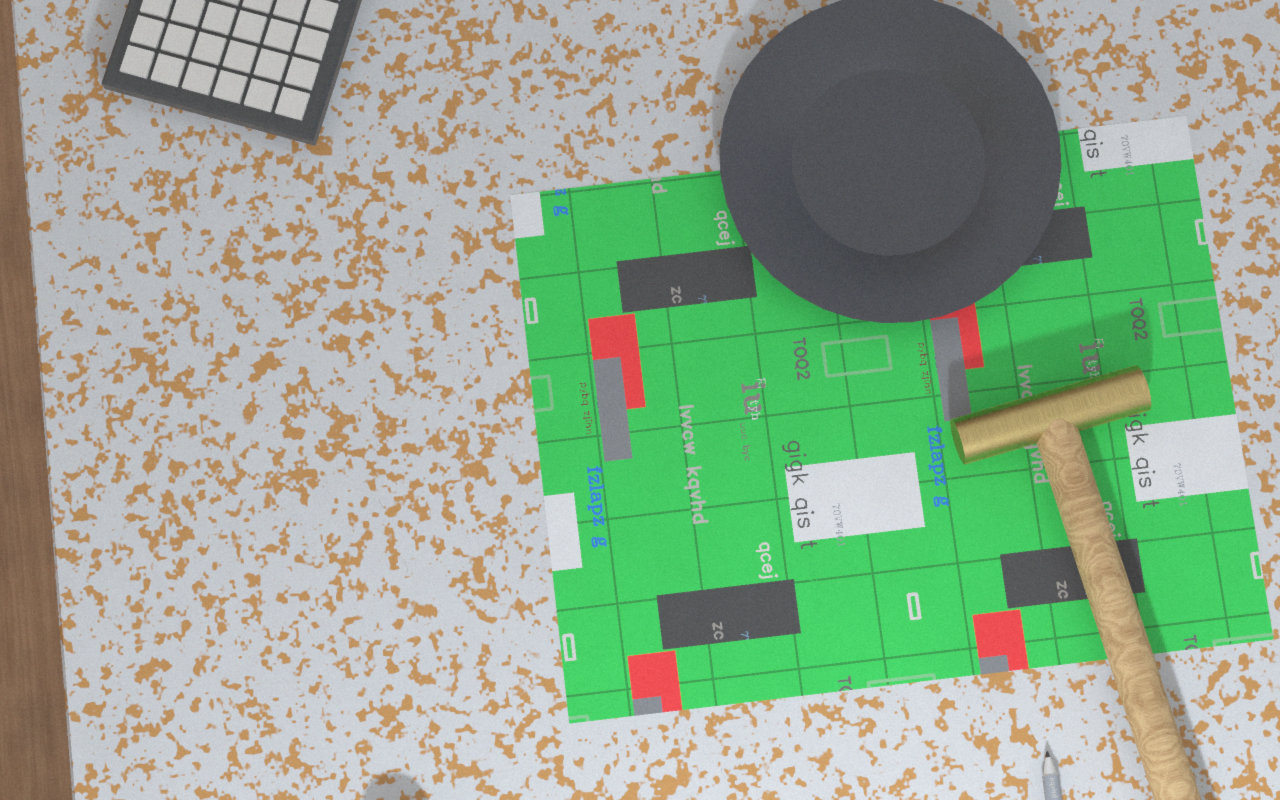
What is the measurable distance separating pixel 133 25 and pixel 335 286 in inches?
7.72

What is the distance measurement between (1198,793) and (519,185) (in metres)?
0.515

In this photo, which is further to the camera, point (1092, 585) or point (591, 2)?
point (591, 2)

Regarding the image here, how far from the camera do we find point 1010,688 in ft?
4.520

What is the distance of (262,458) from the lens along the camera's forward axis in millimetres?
1407

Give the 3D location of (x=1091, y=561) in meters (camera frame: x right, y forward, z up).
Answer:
(0.251, 1.366, -0.090)

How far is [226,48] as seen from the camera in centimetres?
143.9

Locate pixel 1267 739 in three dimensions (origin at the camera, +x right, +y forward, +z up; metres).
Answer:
(0.350, 1.371, -0.189)

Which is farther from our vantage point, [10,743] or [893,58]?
[10,743]

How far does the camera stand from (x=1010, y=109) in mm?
1429

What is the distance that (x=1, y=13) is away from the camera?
2.348 metres

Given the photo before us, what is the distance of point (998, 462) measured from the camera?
1402 millimetres

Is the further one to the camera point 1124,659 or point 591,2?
point 591,2

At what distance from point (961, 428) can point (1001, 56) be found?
225 millimetres

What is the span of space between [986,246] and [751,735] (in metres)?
0.311

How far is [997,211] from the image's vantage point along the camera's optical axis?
55.89 inches

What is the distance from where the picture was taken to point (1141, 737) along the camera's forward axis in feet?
4.433

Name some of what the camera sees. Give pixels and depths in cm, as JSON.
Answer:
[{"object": "hammer", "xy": [1094, 545], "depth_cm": 136.6}]
